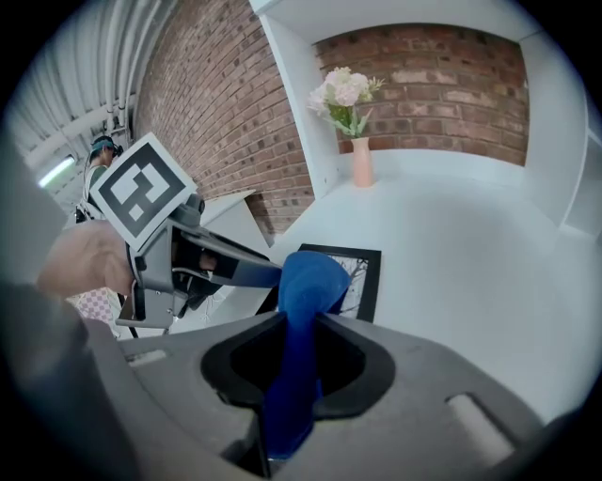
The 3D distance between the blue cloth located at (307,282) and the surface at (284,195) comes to 773mm.
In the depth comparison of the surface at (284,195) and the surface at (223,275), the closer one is the surface at (223,275).
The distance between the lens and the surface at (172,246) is 90mm.
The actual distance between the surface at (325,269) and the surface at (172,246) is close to 132mm.
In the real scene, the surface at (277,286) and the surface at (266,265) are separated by 36mm, point to point.
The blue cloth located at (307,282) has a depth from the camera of 113mm.
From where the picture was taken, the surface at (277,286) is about 160mm away.
